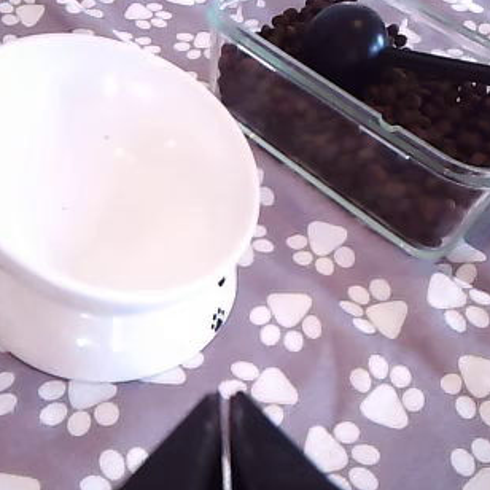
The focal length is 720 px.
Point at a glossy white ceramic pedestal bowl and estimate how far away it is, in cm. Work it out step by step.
Location: (97, 172)
Opposite edges: (59, 34), (156, 374)
Size in the image = sqrt((156 - 59)^2 + (374 - 34)^2) = 354 px
Actual size ≈ 14.9 cm
Depth = focal length * actual size / size in the image = 720 * 14.9 / 354 = 30.3 cm
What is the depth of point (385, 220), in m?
0.358
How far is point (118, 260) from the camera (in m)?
0.287
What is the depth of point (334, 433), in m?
0.295
